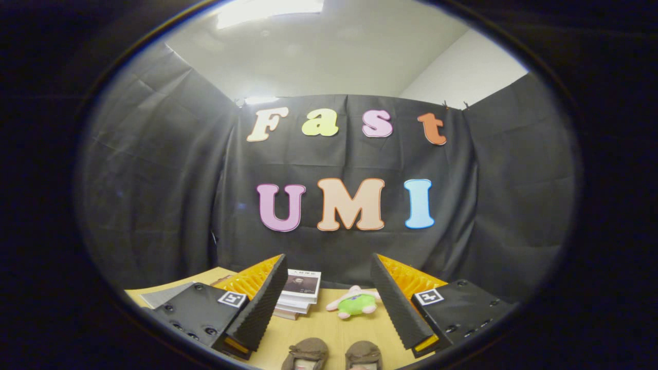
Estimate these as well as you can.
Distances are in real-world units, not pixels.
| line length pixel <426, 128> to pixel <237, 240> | 59.0 inches. |
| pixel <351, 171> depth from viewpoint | 36.5 inches. |
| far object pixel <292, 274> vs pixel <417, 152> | Pixel <417, 152>. |
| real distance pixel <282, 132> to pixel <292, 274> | 38.4 inches. |
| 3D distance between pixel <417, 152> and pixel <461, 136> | 17.3 inches. |
